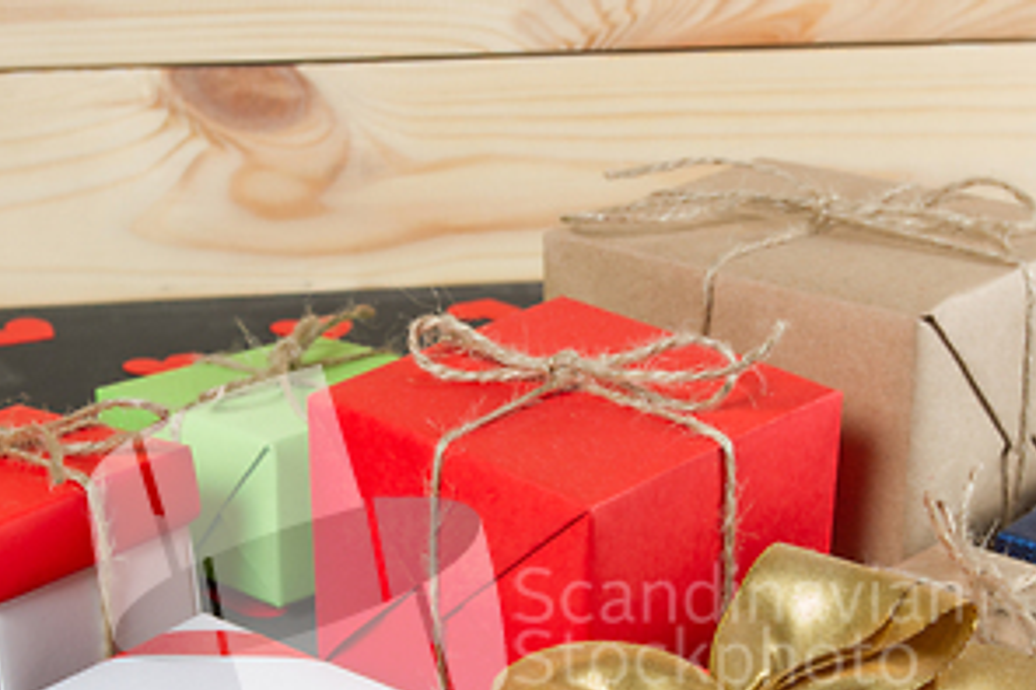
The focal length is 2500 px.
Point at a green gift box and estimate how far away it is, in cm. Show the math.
Position in the image: (250, 460)
Edges: (239, 355), (260, 600)
Span in pixels = √((260 - 239)² + (600 - 355)²) = 246 px
True span ≈ 6.6 cm
Distance from the camera = focal length · true span / span in pixels = 2500 · 6.6 / 246 = 67.1 cm
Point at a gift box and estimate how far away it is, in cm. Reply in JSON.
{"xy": [876, 323], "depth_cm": 62.6}
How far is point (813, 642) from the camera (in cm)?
53.2
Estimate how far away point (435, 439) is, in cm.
58.8
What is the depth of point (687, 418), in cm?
59.2
